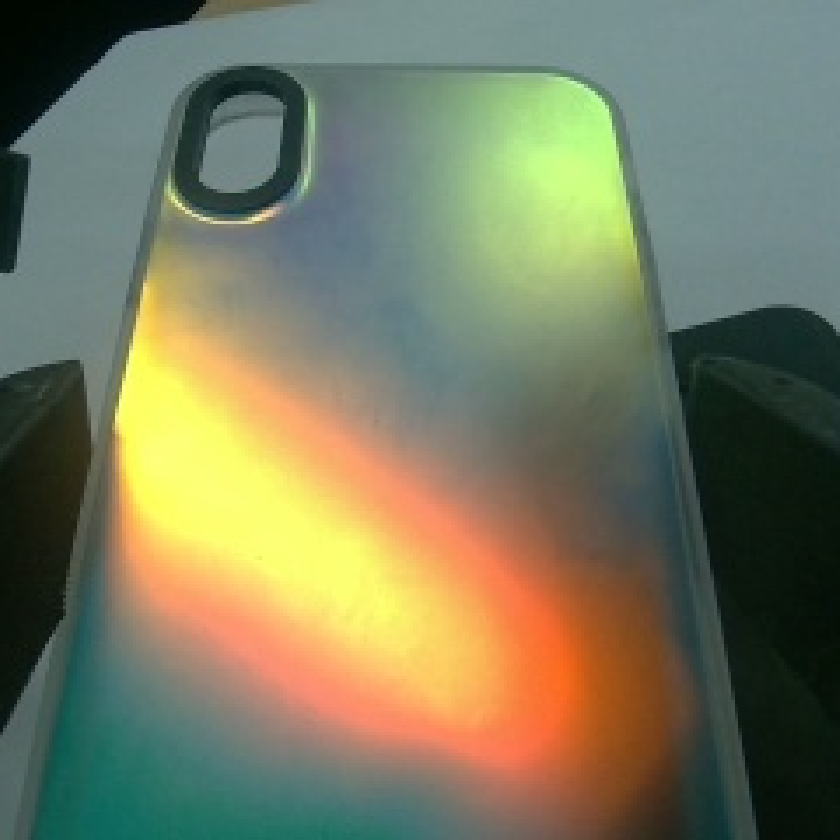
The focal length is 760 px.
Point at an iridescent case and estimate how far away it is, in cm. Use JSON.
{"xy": [390, 649], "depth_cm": 7.4}
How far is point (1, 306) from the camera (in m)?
0.346
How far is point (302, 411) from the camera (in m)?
0.086
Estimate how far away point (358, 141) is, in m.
0.103
